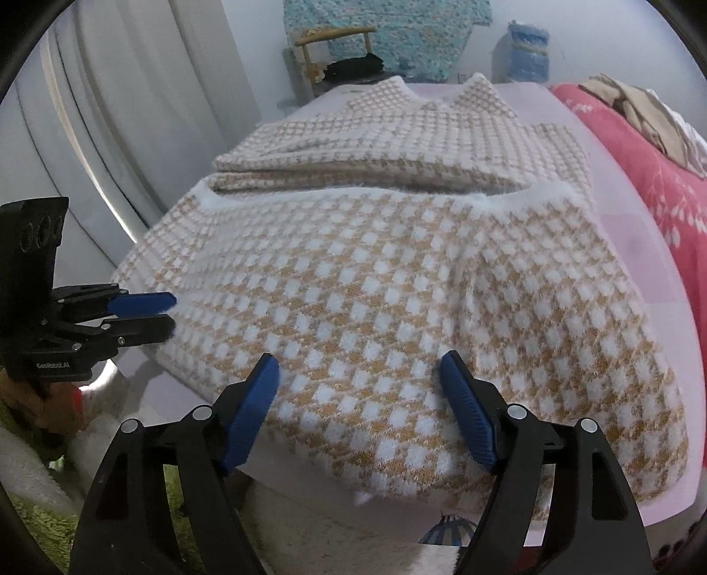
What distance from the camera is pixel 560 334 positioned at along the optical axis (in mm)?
87

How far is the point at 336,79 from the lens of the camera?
100.1 centimetres

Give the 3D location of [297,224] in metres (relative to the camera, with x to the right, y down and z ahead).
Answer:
(-0.037, -0.038, 0.153)

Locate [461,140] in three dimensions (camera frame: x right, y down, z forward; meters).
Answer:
(0.096, -0.143, 0.219)

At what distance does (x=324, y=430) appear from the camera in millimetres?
92

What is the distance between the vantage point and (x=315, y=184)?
0.23 m

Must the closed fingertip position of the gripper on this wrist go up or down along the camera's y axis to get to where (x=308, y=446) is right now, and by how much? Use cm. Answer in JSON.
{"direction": "down", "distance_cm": 2.5}

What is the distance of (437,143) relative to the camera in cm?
22.0

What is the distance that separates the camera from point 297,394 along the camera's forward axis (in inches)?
4.02

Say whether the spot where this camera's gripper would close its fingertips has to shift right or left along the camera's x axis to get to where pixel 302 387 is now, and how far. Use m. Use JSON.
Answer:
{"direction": "left", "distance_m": 0.025}

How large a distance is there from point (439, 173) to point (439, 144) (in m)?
0.07

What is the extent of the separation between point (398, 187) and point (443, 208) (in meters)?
0.06

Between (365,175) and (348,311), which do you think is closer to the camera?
(348,311)

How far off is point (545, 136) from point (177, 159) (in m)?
1.48

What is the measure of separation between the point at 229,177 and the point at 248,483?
0.30 metres

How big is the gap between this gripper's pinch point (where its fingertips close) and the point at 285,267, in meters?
0.06

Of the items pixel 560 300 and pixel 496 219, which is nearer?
pixel 560 300

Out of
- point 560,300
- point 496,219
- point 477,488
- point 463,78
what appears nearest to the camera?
point 477,488

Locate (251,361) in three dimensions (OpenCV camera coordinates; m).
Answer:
(-0.050, 0.033, 0.114)

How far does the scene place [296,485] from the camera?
103 millimetres

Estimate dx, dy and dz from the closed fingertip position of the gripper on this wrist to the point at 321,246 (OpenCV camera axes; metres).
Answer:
(-0.021, -0.059, 0.006)

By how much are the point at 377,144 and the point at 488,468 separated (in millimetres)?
245

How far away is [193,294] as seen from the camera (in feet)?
0.52

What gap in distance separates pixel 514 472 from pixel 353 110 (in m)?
0.42

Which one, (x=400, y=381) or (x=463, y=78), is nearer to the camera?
(x=400, y=381)

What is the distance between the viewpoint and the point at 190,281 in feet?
0.57

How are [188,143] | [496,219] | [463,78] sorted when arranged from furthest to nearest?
[463,78]
[188,143]
[496,219]
